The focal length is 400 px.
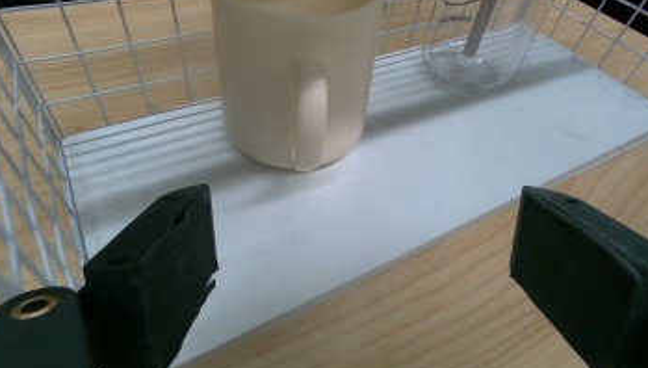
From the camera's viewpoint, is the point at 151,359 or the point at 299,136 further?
the point at 299,136

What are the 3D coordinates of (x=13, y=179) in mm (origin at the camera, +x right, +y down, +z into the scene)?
(-174, -3, 223)

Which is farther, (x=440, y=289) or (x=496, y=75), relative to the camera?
(x=496, y=75)

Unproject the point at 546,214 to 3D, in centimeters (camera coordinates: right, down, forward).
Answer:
(4.7, 0.6, 8.4)

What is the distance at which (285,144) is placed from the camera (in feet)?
0.668

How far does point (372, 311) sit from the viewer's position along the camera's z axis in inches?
7.65

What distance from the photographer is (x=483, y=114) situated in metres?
0.274

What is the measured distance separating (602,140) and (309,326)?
0.231m

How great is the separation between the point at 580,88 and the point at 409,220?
20.3cm

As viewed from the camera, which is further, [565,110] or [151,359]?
[565,110]

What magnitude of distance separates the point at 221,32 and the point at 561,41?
0.357 m

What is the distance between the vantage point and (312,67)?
0.501 feet

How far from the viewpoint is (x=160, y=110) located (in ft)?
0.883

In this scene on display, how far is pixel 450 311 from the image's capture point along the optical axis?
0.648 feet

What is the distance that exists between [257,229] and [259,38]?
88 millimetres

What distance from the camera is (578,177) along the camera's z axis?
27.1 cm

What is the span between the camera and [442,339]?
189 mm
